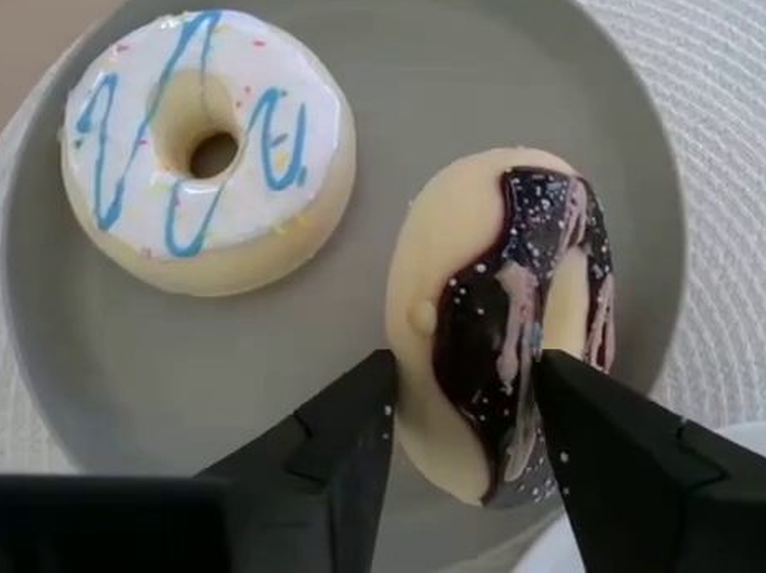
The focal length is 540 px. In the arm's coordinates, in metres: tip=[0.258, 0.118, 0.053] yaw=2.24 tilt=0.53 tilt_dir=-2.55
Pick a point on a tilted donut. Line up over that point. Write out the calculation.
Tilted donut: at (506, 316)
Where the gripper would land: (452, 374)
Offset right in the image ~ 0.008 m
Offset up in the image ~ 0.010 m
Image right, in the arm's axes = (cos(yaw), sin(yaw)) = (cos(2.24), sin(2.24)) = (-0.620, 0.784)
Image up, in the arm's axes = (-sin(yaw), cos(yaw)) = (-0.784, -0.620)
Move = offset right * image right + offset up * image up = 0.008 * (-0.620, 0.784) + 0.010 * (-0.784, -0.620) = (-0.013, 0.000) m
Target = tip + move = (0.258, 0.118) + (-0.013, 0.000) = (0.245, 0.118) m
Length of the move = sqrt((-0.013)**2 + 0.000**2) = 0.013 m
Lined up already (within 0.02 m)? 0.013 < 0.02, so yes
